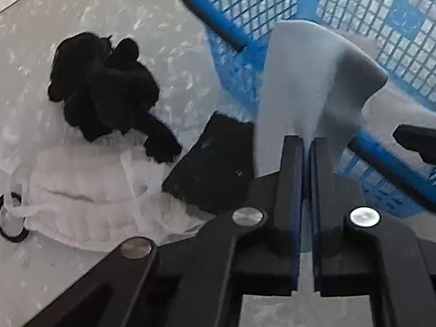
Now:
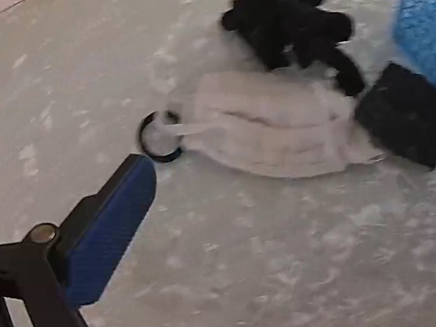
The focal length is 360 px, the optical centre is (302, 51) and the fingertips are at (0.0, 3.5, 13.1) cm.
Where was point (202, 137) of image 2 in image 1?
[39, 218]
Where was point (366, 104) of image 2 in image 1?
[180, 169]
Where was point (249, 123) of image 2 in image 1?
[74, 201]
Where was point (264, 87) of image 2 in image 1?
[85, 162]
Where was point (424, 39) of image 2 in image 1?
[243, 86]
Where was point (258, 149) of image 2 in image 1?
[85, 226]
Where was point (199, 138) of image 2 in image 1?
[37, 219]
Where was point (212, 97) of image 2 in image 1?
[42, 177]
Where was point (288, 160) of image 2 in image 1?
[111, 235]
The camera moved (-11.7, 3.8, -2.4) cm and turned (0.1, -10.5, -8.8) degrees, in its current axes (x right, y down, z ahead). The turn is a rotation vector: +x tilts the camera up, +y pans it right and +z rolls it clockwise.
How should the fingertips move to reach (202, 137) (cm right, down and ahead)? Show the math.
Same point in image 1: (39, 218)
Lens distortion: too large to triangulate
Estimated depth ~ 28.9 cm
Right of the camera ~ -8.4 cm
Down from the camera ~ 7.2 cm
From the fingertips = (right, down, depth) - fingertips = (-8.4, 7.2, 28.9) - (0.0, 3.5, 13.1) = (-8.4, 3.7, 15.8) cm
Between the fingers? no
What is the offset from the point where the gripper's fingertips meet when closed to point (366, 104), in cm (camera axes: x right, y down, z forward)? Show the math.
Same point in image 1: (180, 169)
Lens distortion: too large to triangulate
Estimated depth ~ 30.7 cm
Right of the camera ~ 5.6 cm
Down from the camera ~ 4.6 cm
From the fingertips = (right, down, depth) - fingertips = (5.6, 4.6, 30.7) - (0.0, 3.5, 13.1) = (5.6, 1.1, 17.6) cm
Between the fingers? no
